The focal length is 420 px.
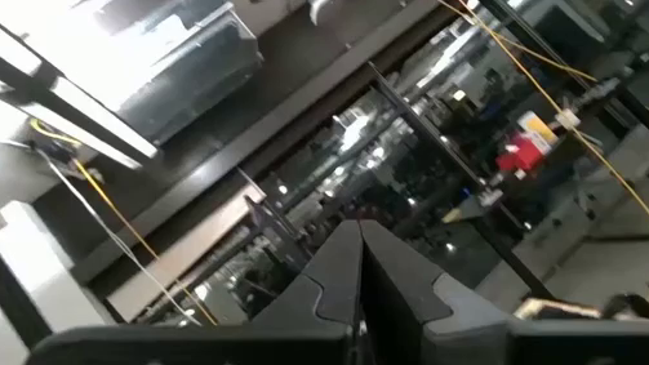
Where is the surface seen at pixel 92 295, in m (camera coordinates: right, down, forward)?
(-2.006, 0.979, 3.618)

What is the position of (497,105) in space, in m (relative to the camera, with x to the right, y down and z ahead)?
(1.752, -0.786, 4.206)

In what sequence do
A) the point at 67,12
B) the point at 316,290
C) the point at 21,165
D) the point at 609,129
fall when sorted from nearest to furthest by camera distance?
the point at 316,290, the point at 67,12, the point at 21,165, the point at 609,129

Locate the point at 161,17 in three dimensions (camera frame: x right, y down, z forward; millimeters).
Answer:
(-981, -998, 2471)

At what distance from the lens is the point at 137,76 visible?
9.064 ft

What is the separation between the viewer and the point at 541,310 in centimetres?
86.0

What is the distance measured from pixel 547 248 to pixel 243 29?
3.087m

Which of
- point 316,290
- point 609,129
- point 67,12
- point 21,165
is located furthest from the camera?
point 609,129

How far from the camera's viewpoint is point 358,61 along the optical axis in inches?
166.32

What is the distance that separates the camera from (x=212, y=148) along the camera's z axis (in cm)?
396.0

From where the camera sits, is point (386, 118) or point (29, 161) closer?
point (29, 161)

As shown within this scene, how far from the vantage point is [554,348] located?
0.035 meters

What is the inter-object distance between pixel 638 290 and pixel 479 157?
6.230ft

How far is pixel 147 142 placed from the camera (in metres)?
2.639

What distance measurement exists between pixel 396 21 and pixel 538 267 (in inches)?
106.96

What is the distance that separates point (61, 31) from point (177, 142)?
188.2 centimetres

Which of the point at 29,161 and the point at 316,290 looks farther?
the point at 29,161

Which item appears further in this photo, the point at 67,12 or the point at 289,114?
the point at 289,114

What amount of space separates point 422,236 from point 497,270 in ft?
2.354

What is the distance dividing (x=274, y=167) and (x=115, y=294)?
6.054 feet

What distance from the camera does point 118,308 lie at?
12.139 feet

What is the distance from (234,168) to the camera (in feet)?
13.106

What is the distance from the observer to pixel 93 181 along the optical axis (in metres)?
3.781
